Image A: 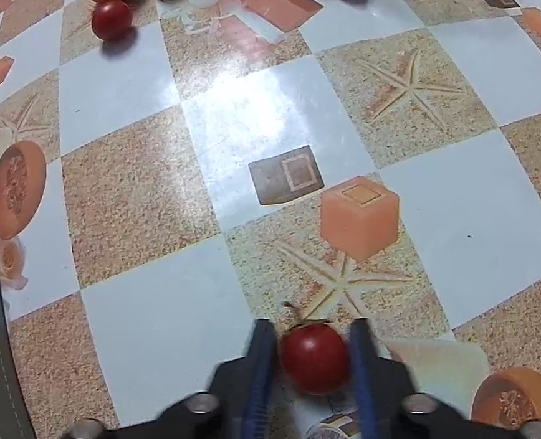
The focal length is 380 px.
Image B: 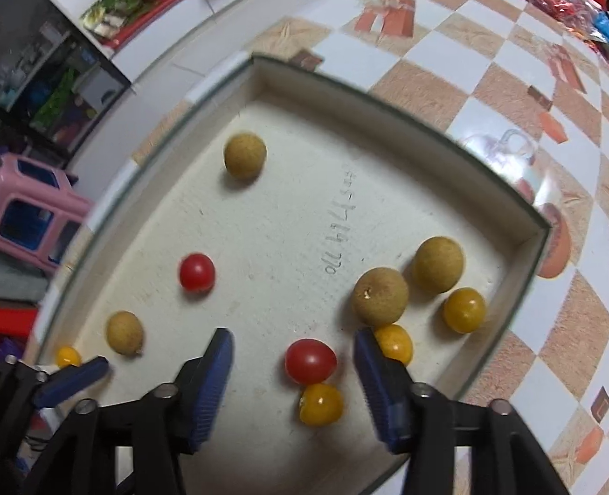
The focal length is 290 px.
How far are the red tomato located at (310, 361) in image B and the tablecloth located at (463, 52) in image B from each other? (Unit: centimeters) 26.9cm
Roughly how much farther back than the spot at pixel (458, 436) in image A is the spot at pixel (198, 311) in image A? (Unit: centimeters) 7.3cm
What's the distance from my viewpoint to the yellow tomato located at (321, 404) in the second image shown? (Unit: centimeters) 11.7cm
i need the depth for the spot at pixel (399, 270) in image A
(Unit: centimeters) 13.1cm
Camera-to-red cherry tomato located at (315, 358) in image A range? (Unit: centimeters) 10.9cm
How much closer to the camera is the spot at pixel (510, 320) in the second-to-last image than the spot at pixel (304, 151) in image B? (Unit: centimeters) 4.9cm
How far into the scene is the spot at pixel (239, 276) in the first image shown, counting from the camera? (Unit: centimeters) 13.6cm
